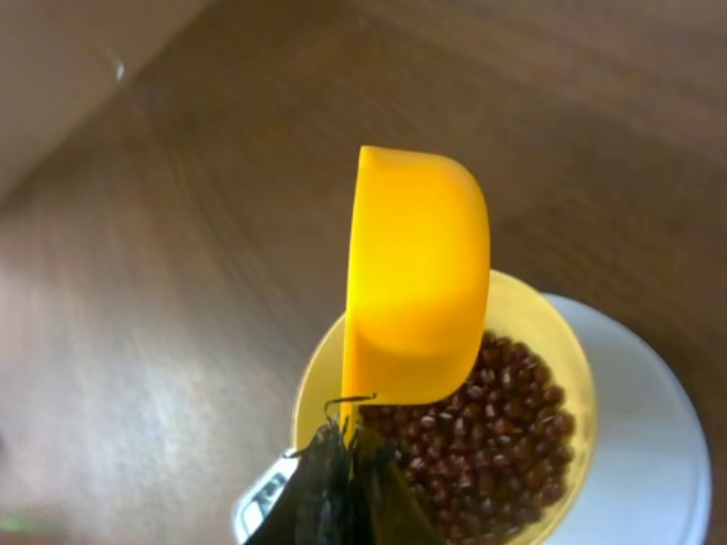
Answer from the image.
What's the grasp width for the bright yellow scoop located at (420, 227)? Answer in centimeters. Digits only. 3.3
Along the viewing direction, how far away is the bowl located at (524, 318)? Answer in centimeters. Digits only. 20.4
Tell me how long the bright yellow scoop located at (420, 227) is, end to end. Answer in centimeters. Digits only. 6.3
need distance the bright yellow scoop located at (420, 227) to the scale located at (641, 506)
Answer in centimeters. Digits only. 14.4
